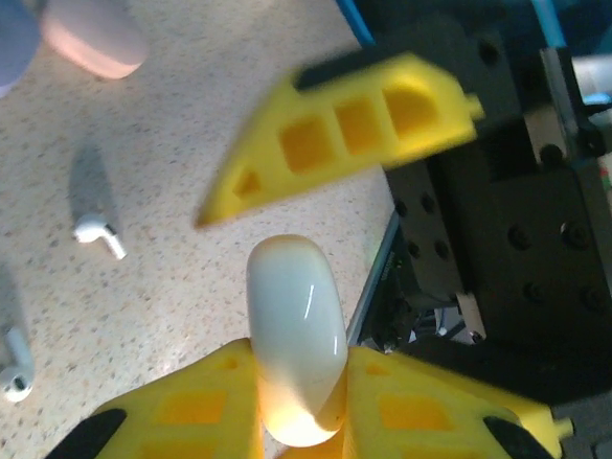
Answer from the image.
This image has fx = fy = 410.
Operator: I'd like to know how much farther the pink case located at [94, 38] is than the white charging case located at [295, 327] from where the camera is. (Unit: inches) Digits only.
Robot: 5.9
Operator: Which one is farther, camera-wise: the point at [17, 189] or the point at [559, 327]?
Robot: point at [17, 189]
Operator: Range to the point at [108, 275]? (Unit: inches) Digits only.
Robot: 9.1
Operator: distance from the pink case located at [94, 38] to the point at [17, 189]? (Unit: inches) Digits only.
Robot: 3.8
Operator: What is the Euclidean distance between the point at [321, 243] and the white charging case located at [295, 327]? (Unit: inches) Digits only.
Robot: 12.2
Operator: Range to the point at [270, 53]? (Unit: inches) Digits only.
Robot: 15.7
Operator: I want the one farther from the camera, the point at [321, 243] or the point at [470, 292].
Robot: point at [321, 243]
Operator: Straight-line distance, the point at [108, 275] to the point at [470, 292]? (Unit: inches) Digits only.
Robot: 7.6
